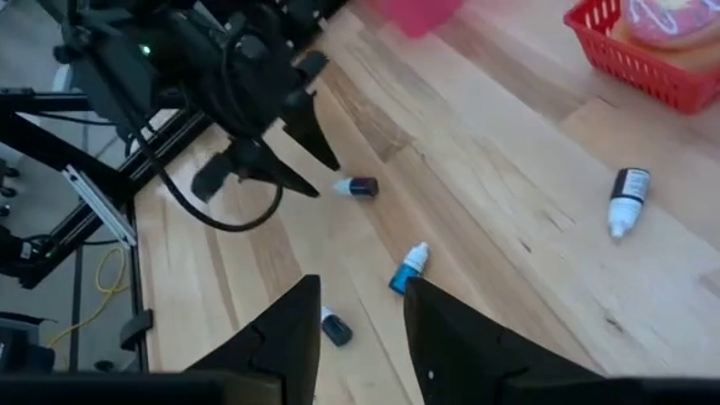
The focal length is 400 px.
Prompt: Camera's view: is leftward or rightward the way to push the small bottle at (412, 266) so it ends up touching the pink donut?
Response: Rightward.

Prompt: If pixel rows were numbered from the bottom of the photo upward, which of the pink donut or the small bottle at (412, 266) would sit on a lower-numbered row?
Response: The small bottle.

Prompt: If the small bottle at (412, 266) were exchanged with the pink donut, would the small bottle at (412, 266) have to travel rightward in the camera's view?
Response: Yes.

Prompt: Sweeping your gaze up the frame from its lower edge, which would you notice first, the small bottle at (412, 266) or the pink donut?
Response: The small bottle.

